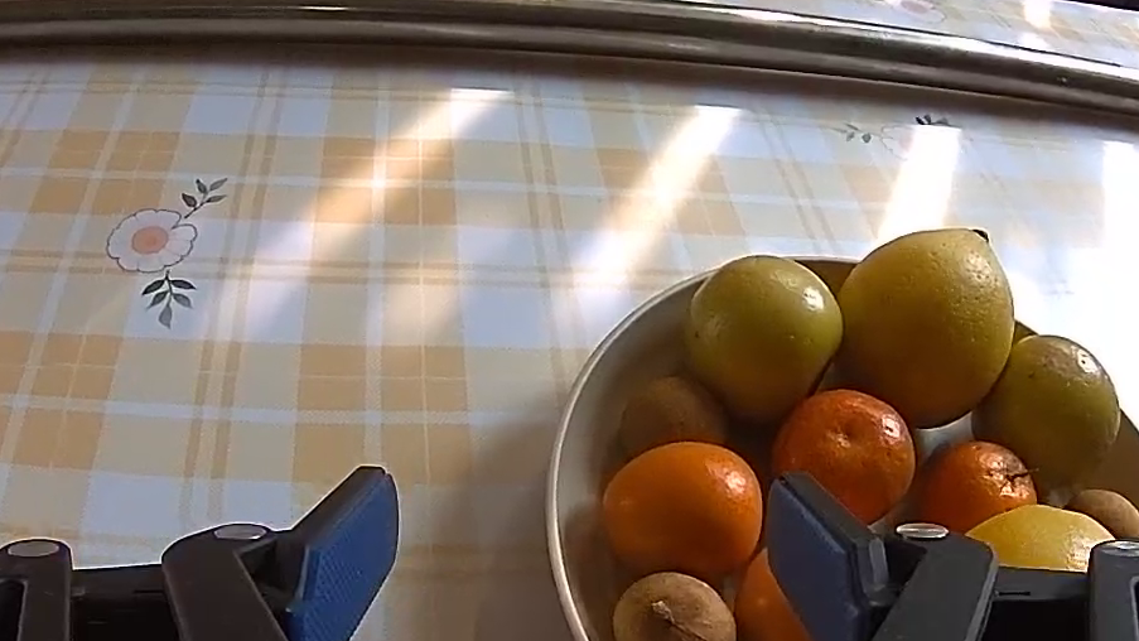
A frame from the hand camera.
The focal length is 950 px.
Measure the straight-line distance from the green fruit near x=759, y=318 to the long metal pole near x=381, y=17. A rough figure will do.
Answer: 0.22 metres
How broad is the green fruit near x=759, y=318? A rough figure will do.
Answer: 0.04 metres
